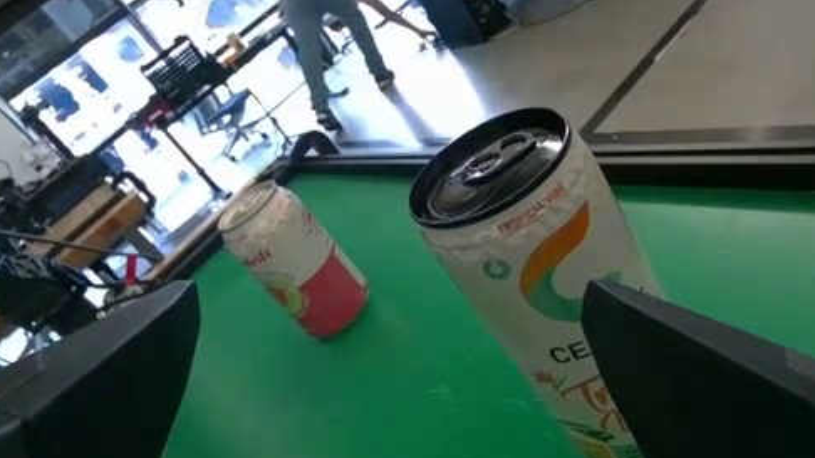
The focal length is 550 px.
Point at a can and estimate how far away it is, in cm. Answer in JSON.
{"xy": [279, 242], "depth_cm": 39.4}
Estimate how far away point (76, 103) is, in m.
3.486
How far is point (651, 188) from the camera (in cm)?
37.7
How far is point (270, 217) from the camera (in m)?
0.393
